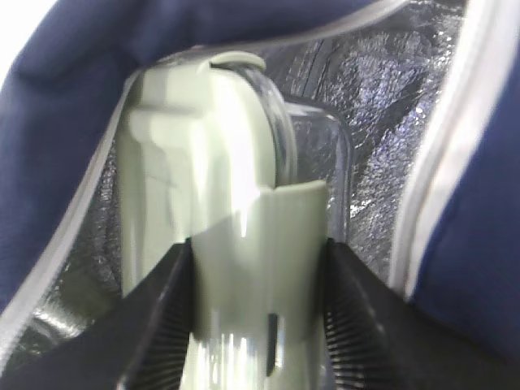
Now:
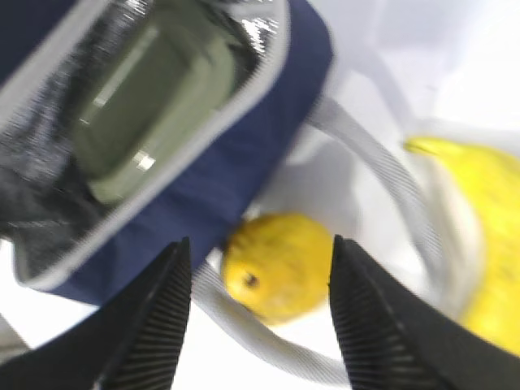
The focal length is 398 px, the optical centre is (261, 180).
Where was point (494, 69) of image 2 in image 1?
out of view
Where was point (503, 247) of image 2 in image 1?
out of view
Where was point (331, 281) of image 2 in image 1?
on the gripper
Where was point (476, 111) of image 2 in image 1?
out of view
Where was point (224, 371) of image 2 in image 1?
out of view
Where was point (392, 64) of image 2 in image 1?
out of view
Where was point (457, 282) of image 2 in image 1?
out of view
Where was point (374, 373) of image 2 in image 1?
on the gripper
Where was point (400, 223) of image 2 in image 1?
out of view
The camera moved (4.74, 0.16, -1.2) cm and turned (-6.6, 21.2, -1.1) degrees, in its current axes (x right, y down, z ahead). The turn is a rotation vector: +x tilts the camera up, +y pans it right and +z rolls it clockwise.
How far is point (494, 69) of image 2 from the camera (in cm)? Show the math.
Match in image 1: out of view, so can't triangulate
Depth ≈ 21.2 cm
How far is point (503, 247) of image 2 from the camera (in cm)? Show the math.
Match in image 1: out of view, so can't triangulate
Depth ≈ 19.5 cm
